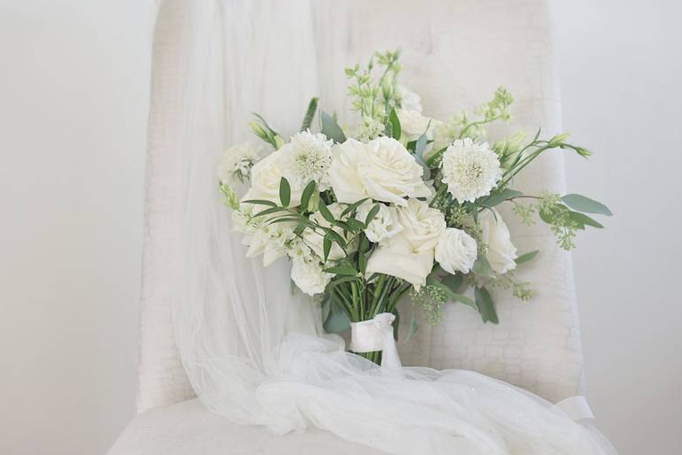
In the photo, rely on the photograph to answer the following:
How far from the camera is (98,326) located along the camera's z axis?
1390mm

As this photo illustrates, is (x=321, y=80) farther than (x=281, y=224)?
Yes

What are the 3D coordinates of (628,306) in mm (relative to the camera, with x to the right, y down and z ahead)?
(676, 185, 1630)

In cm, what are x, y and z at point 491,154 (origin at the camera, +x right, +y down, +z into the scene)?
(19, -9, 84)

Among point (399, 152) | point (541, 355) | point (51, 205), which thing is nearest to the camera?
point (399, 152)

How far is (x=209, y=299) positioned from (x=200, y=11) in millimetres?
462

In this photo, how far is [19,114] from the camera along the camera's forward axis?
1.34 metres

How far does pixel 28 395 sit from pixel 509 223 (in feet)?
3.32

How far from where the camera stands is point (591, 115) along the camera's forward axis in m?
1.60

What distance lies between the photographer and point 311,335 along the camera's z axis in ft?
3.17

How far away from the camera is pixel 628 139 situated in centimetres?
162

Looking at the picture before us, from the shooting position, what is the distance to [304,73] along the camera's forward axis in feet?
3.49

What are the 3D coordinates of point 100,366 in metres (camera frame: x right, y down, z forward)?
(-0.50, 0.29, 1.39)

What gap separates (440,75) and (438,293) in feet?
1.29

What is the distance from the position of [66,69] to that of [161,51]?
0.40 meters

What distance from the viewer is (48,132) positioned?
1.36m

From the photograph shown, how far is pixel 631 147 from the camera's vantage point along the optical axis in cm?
162

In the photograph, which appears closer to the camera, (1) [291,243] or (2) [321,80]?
(1) [291,243]

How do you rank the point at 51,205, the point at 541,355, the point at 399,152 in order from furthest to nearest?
1. the point at 51,205
2. the point at 541,355
3. the point at 399,152

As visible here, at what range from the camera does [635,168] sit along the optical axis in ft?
5.33

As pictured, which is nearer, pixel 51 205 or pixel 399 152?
pixel 399 152

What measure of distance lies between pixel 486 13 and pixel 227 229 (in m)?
0.56

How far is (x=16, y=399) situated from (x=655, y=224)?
1.48 meters
